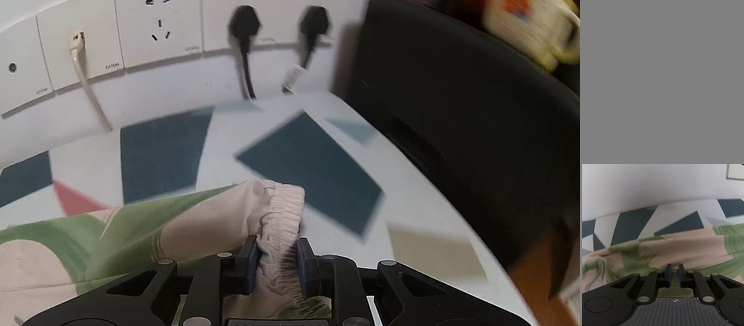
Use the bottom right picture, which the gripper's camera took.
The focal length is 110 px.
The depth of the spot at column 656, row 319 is 4.5 cm.
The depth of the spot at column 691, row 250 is 16.3 cm.
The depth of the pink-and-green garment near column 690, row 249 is 16.3 cm.
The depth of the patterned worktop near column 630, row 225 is 24.8 cm.
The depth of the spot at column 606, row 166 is 18.2 cm.
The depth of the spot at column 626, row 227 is 24.8 cm.
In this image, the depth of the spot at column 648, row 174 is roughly 21.4 cm.
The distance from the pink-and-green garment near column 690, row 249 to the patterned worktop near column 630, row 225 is 15.2 cm.
